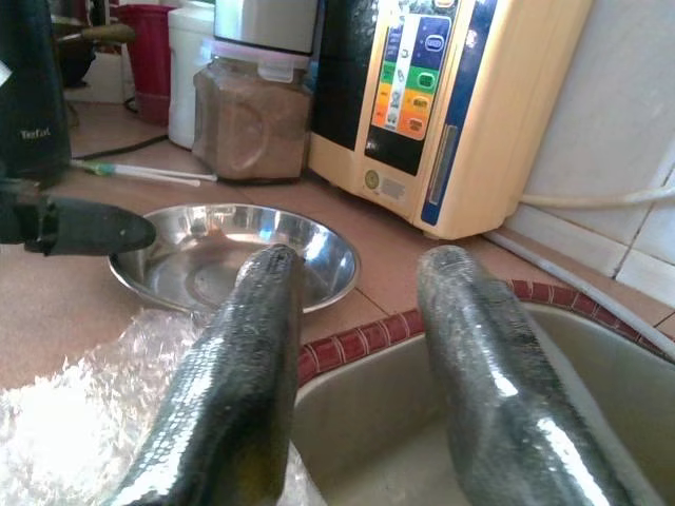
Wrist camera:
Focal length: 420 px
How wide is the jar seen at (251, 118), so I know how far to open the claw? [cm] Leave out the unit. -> 12.7
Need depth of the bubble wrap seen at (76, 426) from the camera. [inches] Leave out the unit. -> 6.0
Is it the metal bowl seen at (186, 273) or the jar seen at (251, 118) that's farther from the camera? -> jar
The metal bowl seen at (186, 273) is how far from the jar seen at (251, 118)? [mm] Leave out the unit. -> 214
